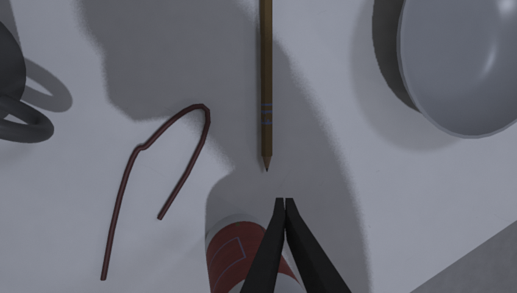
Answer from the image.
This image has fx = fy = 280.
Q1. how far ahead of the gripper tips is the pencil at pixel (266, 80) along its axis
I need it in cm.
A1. 8.6 centimeters

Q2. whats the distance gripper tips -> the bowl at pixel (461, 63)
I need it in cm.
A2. 24.0 centimeters

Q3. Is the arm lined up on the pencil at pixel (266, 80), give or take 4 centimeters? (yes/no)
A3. no

